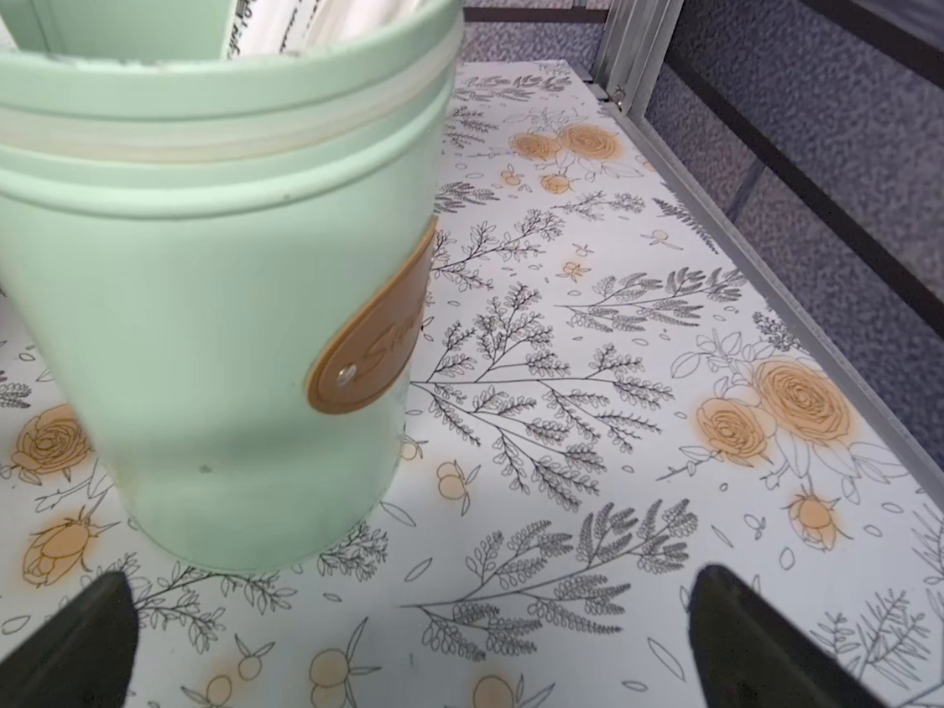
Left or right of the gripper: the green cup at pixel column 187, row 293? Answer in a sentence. The answer is left.
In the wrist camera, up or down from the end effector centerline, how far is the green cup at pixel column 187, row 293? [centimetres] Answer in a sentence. I'd say 4.2 cm up.
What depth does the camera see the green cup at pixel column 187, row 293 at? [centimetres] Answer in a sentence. The depth is 9.9 cm.
